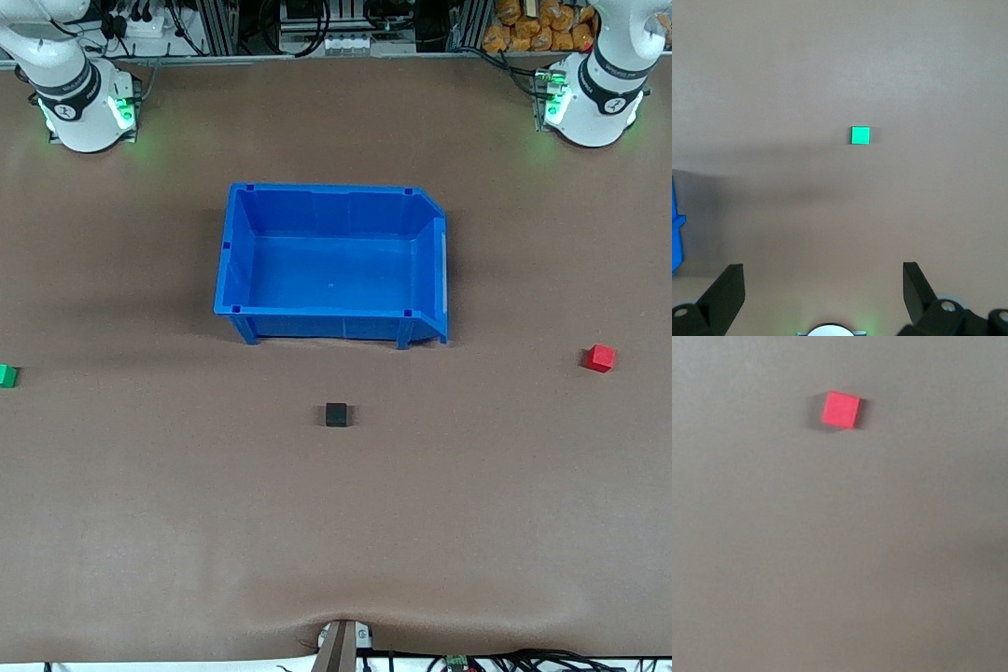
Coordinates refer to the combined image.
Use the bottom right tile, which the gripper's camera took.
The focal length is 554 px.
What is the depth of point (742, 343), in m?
0.62
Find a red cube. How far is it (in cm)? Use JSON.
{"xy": [840, 410], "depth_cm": 60.8}
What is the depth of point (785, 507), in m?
0.66
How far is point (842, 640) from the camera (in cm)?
69.8
